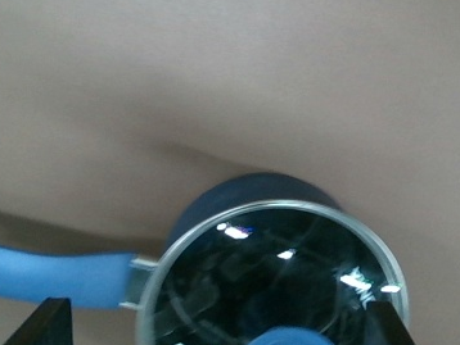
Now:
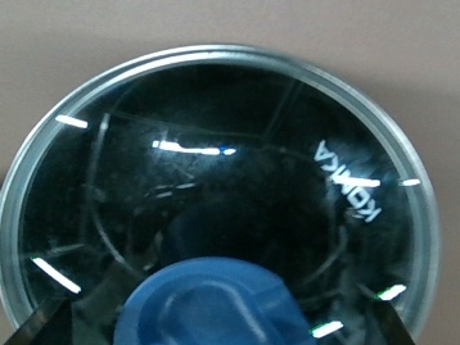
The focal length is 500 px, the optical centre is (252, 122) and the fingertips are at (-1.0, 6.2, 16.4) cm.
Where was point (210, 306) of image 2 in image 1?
out of view
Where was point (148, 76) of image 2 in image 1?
[256, 211]
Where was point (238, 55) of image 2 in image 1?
[312, 207]
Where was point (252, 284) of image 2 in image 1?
[310, 343]
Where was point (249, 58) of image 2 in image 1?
[318, 210]
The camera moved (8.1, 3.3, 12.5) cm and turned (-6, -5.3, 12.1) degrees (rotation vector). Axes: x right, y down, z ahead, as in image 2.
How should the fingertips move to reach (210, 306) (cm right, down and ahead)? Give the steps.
Match in image 1: out of view, so can't triangulate
Depth ≈ 14.8 cm
Right of the camera = (x − centre x) × depth ÷ focal length = (210 − 252) × 14.8 ÷ 500 = -1.2 cm
Down from the camera = (y − centre y) × depth ÷ focal length = (306 − 122) × 14.8 ÷ 500 = 5.4 cm
From the fingertips = (right, down, depth) − fingertips = (-1.2, 5.4, 14.8) − (-1.0, 6.2, 16.4) = (-0.2, -0.8, -1.6) cm
Would the fingertips close on that exact spot? yes
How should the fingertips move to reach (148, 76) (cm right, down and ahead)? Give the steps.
Match in image 1: (256, 211)
Lens distortion: small
Corrected for the turn = (256, 211) rotated by (6, 5.3, -12.1) degrees = (315, 151)
Disparity in x = 315 − 148 = 167 px
Pixels from centre = 315 − 252 = 63 px
Depth = (focal length × move right − pixels from centre × move ahead) ÷ disparity = (500 × 8.1 − 63 × 12.5) ÷ 167 = (4050 − 787.5) ÷ 167 = 3262.5 ÷ 167 = 19.5 cm
Right of the camera = (x − centre x) × depth ÷ focal length = (148 − 252) × 19.5 ÷ 500 = -4.1 cm
Down from the camera = (y − centre y) × depth ÷ focal length = (76 − 122) × 19.5 ÷ 500 = -1.8 cm
From the fingertips = (right, down, depth) − fingertips = (-4.1, -1.8, 19.5) − (-1.0, 6.2, 16.4) = (-3.1, -8.0, 3.1) cm
Would the fingertips close on that exact spot? no
